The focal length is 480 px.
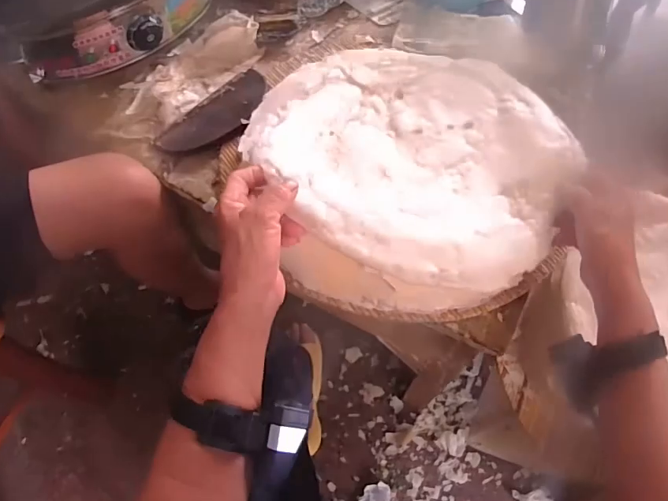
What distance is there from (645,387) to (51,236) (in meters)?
0.586

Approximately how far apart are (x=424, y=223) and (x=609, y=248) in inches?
6.61

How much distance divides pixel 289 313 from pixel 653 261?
648 mm

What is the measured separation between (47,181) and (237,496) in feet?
1.221

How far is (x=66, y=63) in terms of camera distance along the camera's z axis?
55.6 cm

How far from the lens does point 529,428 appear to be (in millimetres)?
595

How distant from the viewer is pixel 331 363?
2.973 feet

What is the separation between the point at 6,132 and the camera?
0.704m

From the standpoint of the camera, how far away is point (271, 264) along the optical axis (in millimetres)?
375

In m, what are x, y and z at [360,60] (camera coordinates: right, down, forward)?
(0.030, -0.242, 0.582)

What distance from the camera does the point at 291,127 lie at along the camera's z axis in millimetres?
484

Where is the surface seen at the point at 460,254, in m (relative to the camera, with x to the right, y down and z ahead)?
(0.111, 0.004, 0.417)

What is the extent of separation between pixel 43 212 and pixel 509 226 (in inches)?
19.06

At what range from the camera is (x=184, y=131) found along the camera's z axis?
1.822 feet

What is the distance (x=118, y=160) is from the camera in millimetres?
494

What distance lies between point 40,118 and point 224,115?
33.9 cm

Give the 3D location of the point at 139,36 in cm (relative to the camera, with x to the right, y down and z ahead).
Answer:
(-26.6, -27.6, 56.0)

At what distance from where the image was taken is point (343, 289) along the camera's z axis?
0.455 metres
